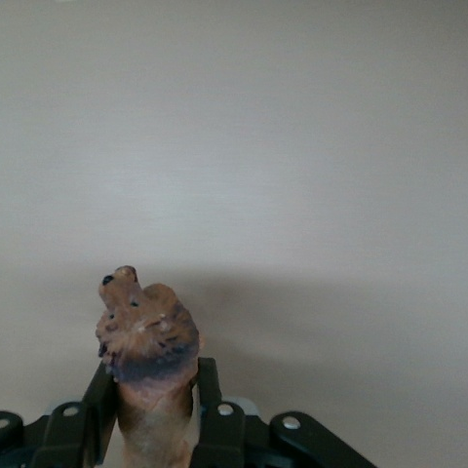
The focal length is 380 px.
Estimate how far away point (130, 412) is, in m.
0.134
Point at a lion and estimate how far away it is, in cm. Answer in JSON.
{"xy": [147, 341], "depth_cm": 11.8}
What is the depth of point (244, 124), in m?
0.232
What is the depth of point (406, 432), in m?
0.226
